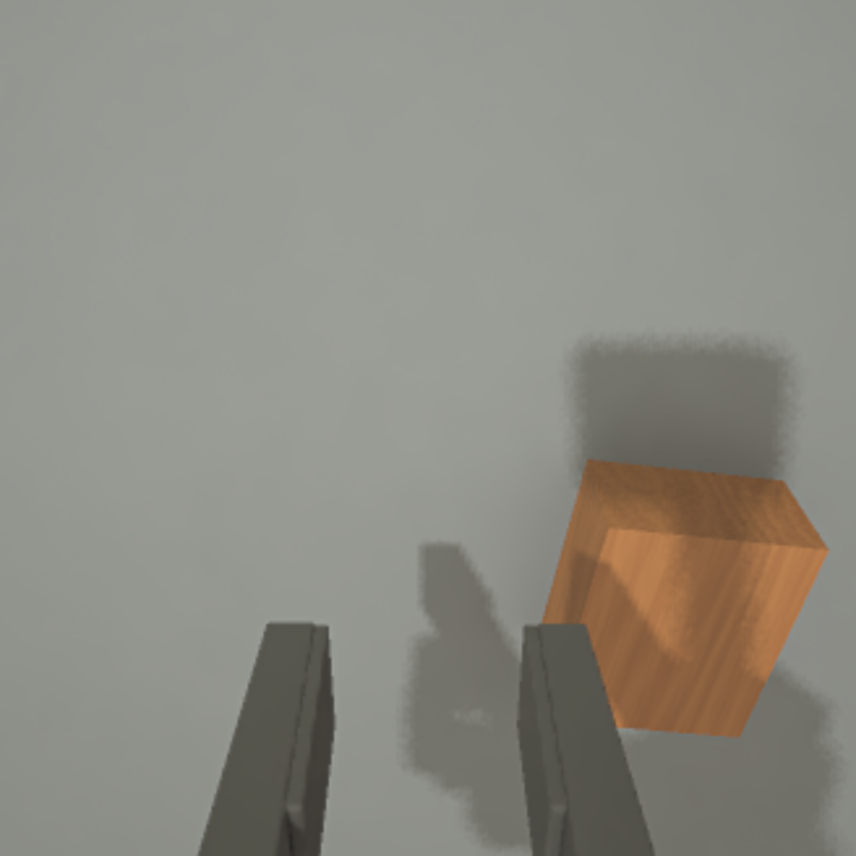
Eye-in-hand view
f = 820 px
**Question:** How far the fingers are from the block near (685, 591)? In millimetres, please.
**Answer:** Straight-line range from the fingertips to the block near (685, 591): 79 mm.

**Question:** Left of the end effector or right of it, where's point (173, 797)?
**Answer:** Relative to the gripper, point (173, 797) is on the left.

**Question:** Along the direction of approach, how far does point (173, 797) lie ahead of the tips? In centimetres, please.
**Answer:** The fingertips would come level with point (173, 797) after a forward move of 7.5 cm.

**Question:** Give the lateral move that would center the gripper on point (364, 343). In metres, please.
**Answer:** Laterally, point (364, 343) lies away from the gripper tips by 0.013 m left.

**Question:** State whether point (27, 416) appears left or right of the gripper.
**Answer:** To line up with point (27, 416), the gripper must shift left.

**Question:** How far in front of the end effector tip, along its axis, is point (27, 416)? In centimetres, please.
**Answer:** The axial distance from the jaws to point (27, 416) is 7.0 cm.

